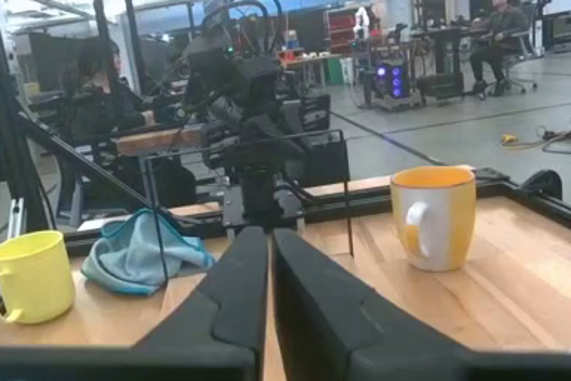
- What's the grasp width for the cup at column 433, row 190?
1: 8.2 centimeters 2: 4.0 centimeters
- 1
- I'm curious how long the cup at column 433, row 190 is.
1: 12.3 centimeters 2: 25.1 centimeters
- 1
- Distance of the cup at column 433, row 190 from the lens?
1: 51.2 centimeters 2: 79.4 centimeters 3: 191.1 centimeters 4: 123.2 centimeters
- 1
